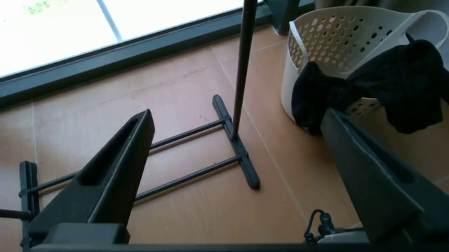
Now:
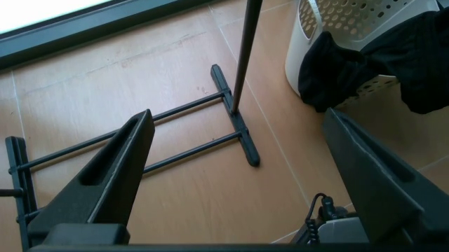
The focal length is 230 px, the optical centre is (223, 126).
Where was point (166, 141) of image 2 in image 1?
[170, 165]
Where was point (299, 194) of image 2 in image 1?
[299, 216]
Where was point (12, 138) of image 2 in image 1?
[26, 163]
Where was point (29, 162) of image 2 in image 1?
[38, 186]
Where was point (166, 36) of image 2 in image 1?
[172, 71]
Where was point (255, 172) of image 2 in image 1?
[256, 194]
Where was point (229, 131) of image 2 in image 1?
[230, 156]
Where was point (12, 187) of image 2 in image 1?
[20, 209]
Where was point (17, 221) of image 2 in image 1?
[21, 245]
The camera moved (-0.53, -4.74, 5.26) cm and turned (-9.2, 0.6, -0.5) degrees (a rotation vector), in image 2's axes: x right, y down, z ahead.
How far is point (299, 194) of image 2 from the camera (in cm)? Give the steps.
In image 1: (299, 216)
Lens distortion: small
With the camera's turn undone = (299, 216) rotated by (9.2, -0.6, 0.5) degrees = (292, 176)
Disparity in y = 176 − 194 = -18 px
Pixels from centre = 176 − 126 = 50 px
Depth = (focal length × move down − pixels from centre × move ahead) / disparity = (230 × (-4.74) − 50 × 5.26) / (-18) = (-1090.2 − 263) / (-18) = -1353.2 / (-18) = 75.2 cm
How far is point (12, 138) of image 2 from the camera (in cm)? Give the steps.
In image 1: (26, 163)
Lens distortion: small
With the camera's turn undone = (26, 163) rotated by (9.2, -0.6, 0.5) degrees = (24, 124)
Disparity in y = 124 − 138 = -14 px
Pixels from centre = 124 − 126 = -2 px
Depth = (focal length × move down − pixels from centre × move ahead) / disparity = (230 × (-4.74) − (-2) × 5.26) / (-14) = (-1090.2 − (-10.52)) / (-14) = -1079.68 / (-14) = 77.1 cm
